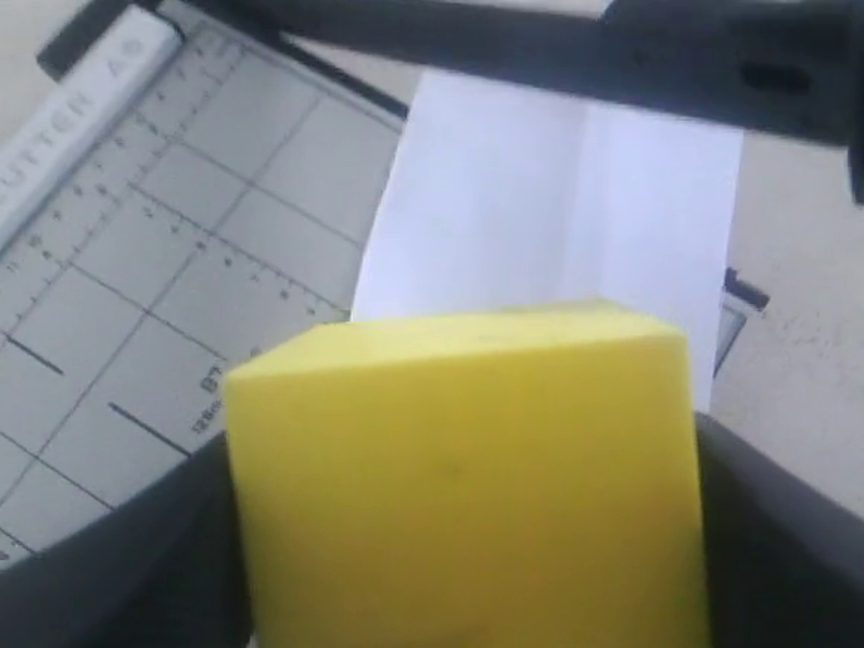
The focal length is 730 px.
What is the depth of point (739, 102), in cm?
14.4
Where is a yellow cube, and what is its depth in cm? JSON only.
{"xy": [464, 493], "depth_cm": 9.7}
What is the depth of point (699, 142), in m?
0.24
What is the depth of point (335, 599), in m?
0.07
